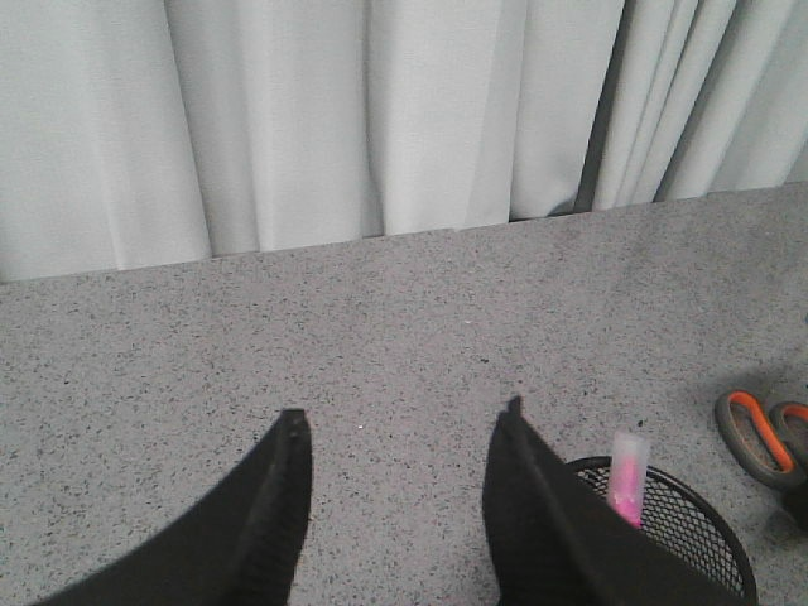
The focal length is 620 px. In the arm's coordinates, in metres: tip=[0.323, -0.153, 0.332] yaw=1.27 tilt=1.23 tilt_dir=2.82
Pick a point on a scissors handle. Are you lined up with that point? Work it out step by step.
Scissors handle: at (787, 476)
Spot straight below the gripper: below the image
Offset right in the image ≈ 0.262 m
Offset up in the image ≈ 0.156 m
Image right, in the arm's axes = (cos(yaw), sin(yaw)) = (cos(1.27), sin(1.27)) = (0.296, 0.955)
Image up, in the arm's axes = (-sin(yaw), cos(yaw)) = (-0.955, 0.296)
Move = offset right · image right + offset up · image up = 0.262 · (0.296, 0.955) + 0.156 · (-0.955, 0.296) = (-0.071, 0.296) m
Goal = tip + move = (0.323, -0.153) + (-0.071, 0.296) = (0.252, 0.143) m
Distance to move = √((-0.071)² + 0.296²) = 0.304 m
Lined up (within 0.02 m)? 0.304 ≥ 0.02, so no
